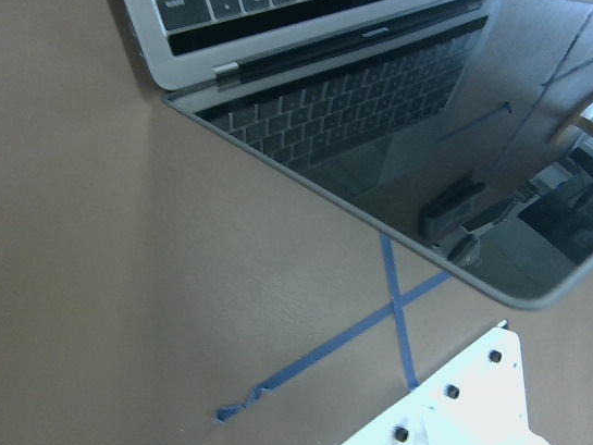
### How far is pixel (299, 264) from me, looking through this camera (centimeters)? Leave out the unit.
33.4

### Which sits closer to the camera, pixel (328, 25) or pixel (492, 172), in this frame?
pixel (492, 172)

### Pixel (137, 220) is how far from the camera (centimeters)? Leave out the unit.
27.1

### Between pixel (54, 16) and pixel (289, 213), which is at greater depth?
pixel (289, 213)

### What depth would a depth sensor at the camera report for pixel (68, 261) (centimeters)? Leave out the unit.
25.4

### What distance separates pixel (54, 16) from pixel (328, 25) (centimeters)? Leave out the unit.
15.4

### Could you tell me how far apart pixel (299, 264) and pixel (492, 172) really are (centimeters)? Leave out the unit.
17.5

